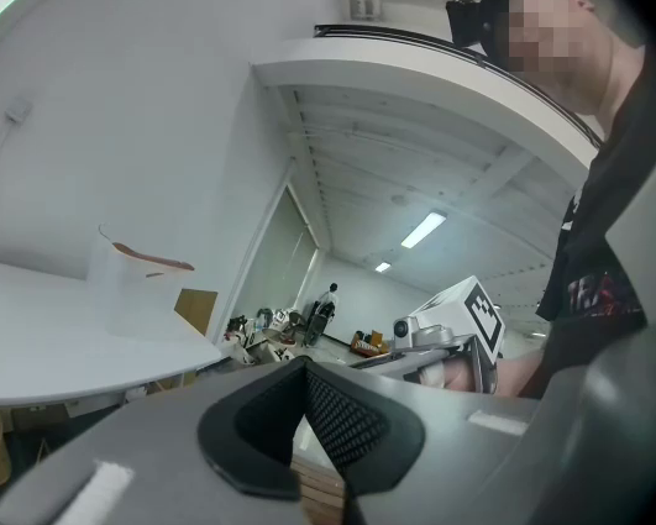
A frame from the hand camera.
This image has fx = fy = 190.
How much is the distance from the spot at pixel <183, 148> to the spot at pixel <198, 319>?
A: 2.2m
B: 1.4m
B: 1.4m
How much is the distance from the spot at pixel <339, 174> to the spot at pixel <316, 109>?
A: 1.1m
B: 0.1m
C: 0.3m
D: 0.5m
A: 1.1m
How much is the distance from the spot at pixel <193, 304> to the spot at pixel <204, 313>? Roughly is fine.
0.2m
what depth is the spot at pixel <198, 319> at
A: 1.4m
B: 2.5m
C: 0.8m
A: 1.4m
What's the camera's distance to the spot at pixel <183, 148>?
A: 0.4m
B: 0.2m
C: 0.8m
C: 0.8m
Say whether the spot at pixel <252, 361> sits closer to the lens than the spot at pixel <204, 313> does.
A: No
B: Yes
A: No
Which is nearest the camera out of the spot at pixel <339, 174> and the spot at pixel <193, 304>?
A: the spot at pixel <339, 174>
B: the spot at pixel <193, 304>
B: the spot at pixel <193, 304>
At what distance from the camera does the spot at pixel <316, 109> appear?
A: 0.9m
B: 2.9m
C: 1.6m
C: 1.6m
